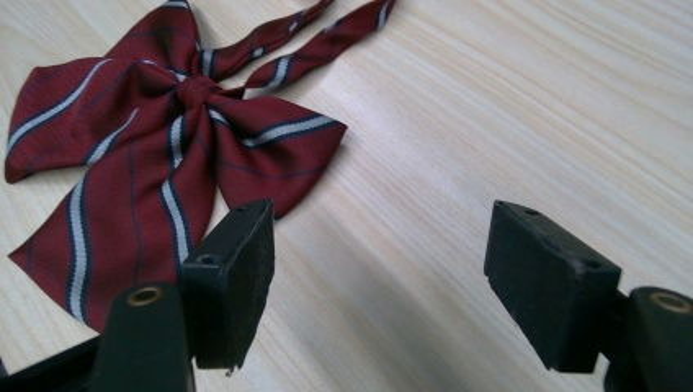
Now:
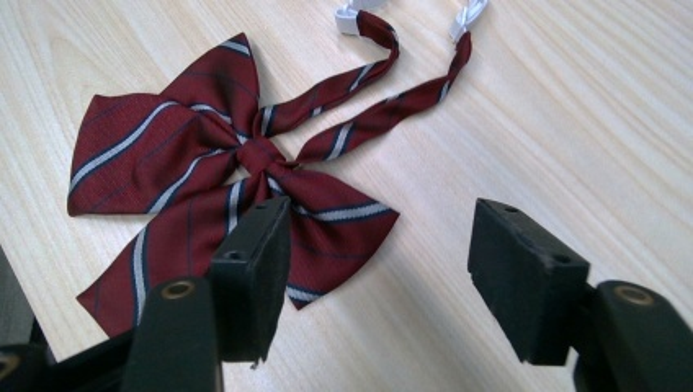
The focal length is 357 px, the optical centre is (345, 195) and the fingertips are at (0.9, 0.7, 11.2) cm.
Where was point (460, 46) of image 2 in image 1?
out of view
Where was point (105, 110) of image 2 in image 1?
[45, 77]
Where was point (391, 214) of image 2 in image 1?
[338, 126]
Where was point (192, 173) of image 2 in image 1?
[133, 120]
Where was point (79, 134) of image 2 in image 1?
[17, 101]
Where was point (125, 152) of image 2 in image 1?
[64, 111]
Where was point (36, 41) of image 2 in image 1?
out of view
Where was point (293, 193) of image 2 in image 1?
[235, 119]
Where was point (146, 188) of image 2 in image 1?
[84, 139]
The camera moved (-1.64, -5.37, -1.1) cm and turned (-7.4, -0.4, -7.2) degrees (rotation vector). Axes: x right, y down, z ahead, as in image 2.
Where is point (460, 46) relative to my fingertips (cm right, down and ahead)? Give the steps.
Same point in image 1: out of view, so can't triangulate
Depth by eye ~ 17.1 cm
Right of the camera = (x - centre x) * depth / focal length = (460 - 345) * 17.1 / 357 = 5.5 cm
Down from the camera = (y - centre y) * depth / focal length = (46 - 195) * 17.1 / 357 = -7.1 cm
Offset = (right, down, depth) - fingertips = (5.5, -7.1, 17.1) - (0.9, 0.7, 11.2) = (4.6, -7.8, 5.9) cm
Between the fingers? no
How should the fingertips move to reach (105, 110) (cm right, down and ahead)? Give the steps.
Same point in image 1: (45, 77)
Lens distortion: small
Without the rotation = (45, 77) rotated by (7.4, 0.4, 7.2) degrees = (52, -15)
Parallax in y = -15 - 110 = -125 px
Pixels from centre = -15 - 195 = -210 px
Depth = (focal length * move down - pixels from centre * move ahead) / parallax = (357 * (-5.37) - (-210) * (-1.1)) / (-125) = (-1917.09 - 231) / (-125) = -2148.09 / (-125) = 17.2 cm
Right of the camera ~ -11.7 cm
Down from the camera ~ -4.2 cm
Offset = (right, down, depth) - fingertips = (-11.7, -4.2, 17.2) - (0.9, 0.7, 11.2) = (-12.6, -4.9, 6.0) cm
Between the fingers? no
